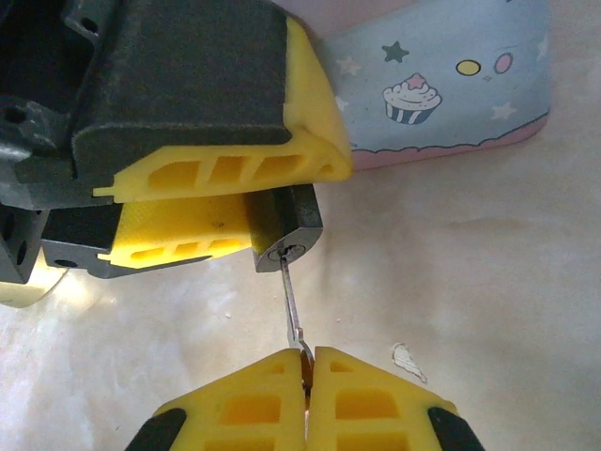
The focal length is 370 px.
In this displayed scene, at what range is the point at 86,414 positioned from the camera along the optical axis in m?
0.165

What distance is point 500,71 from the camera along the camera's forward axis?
4.00 inches

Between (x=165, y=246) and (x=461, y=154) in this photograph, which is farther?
(x=461, y=154)

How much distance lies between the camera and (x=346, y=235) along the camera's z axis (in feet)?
0.450

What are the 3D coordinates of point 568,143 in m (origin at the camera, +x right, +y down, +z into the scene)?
(0.081, -0.026, 0.110)

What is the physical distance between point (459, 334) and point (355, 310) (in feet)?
0.108

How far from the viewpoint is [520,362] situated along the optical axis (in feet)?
0.300

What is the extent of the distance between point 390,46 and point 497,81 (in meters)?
0.032

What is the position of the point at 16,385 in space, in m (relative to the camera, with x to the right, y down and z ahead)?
(-0.161, 0.088, 0.207)

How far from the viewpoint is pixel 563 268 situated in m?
0.096

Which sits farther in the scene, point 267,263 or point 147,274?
point 147,274

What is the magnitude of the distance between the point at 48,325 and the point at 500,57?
261 millimetres

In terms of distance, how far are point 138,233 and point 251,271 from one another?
63mm

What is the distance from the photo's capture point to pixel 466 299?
10.5 centimetres

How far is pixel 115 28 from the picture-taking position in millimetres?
74

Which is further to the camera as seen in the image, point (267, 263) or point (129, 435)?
point (129, 435)

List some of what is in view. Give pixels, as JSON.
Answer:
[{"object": "key", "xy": [292, 306]}]

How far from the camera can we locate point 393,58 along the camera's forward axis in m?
0.104
